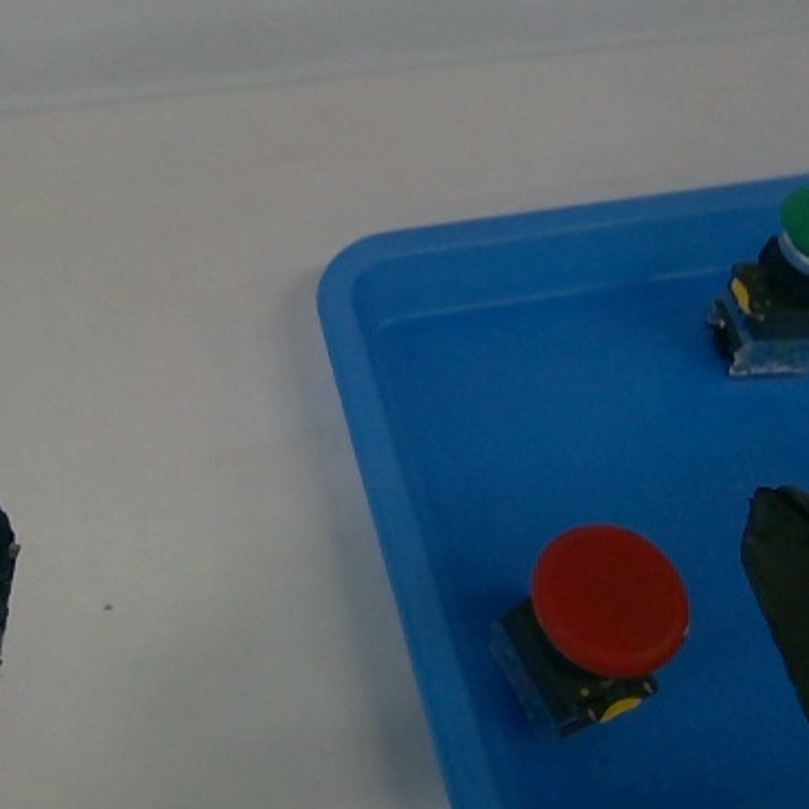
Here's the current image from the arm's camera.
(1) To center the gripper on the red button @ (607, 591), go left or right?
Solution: Right.
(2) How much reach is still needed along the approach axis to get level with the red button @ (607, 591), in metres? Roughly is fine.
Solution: 0.08m.
